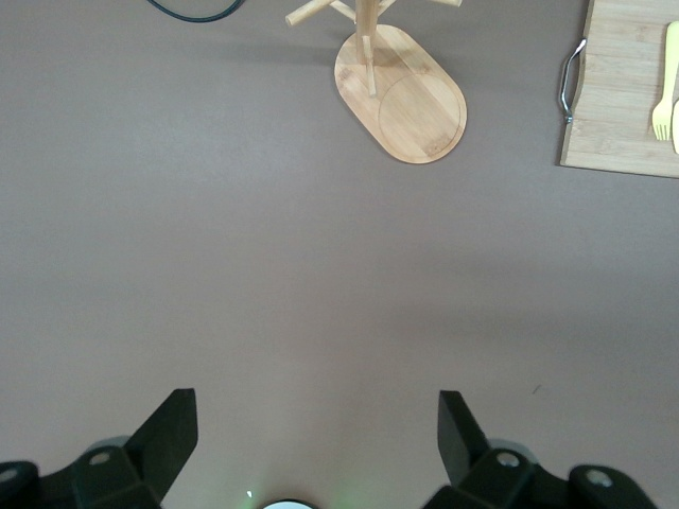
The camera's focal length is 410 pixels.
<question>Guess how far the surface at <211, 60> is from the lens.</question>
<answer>23.9 inches</answer>
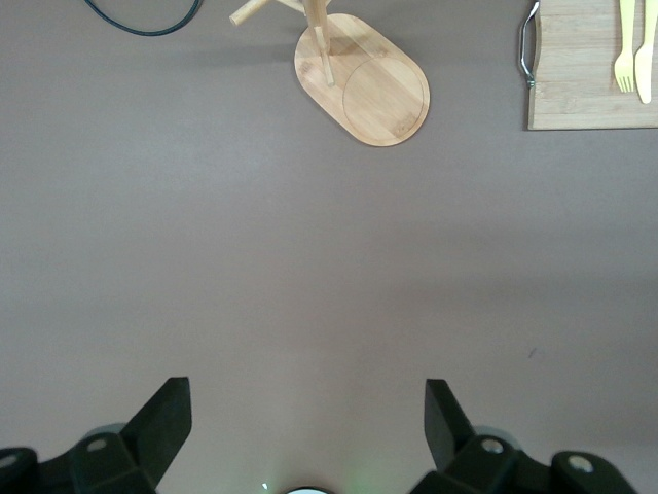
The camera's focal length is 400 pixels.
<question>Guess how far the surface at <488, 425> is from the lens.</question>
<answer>26.7 inches</answer>
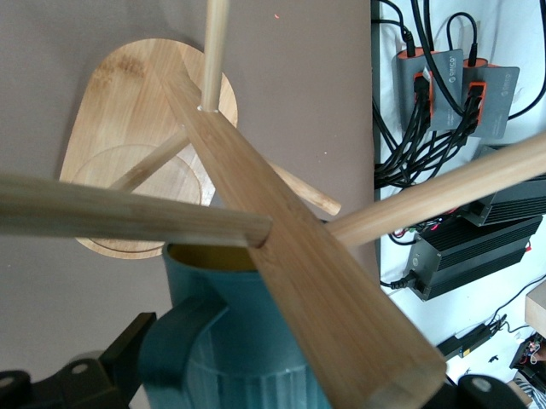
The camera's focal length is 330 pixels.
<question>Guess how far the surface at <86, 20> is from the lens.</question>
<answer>9.5 inches</answer>
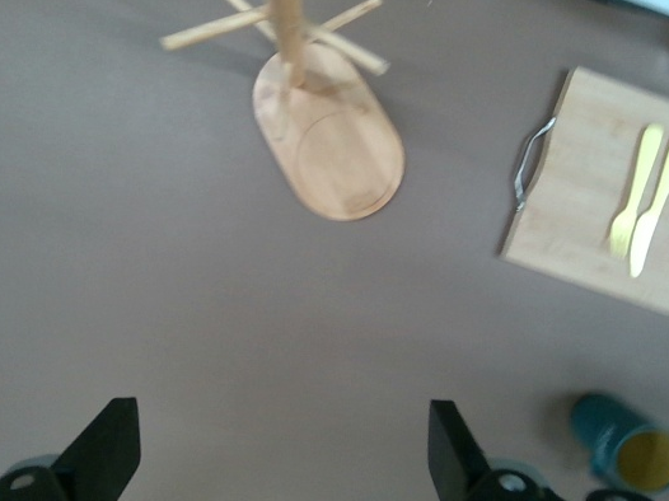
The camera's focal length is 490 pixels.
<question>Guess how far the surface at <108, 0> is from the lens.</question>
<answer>22.1 inches</answer>
